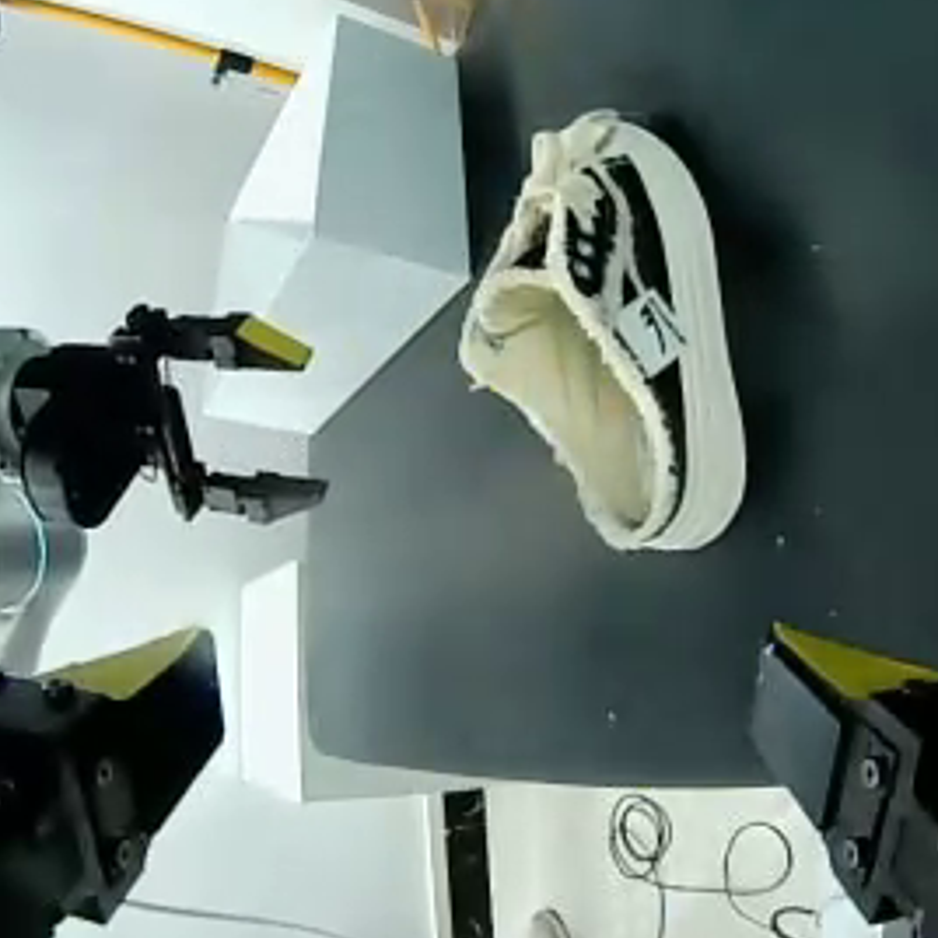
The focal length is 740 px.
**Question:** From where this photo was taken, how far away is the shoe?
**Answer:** I'd say 31.7 centimeters.

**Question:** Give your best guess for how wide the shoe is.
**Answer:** 13.4 centimeters

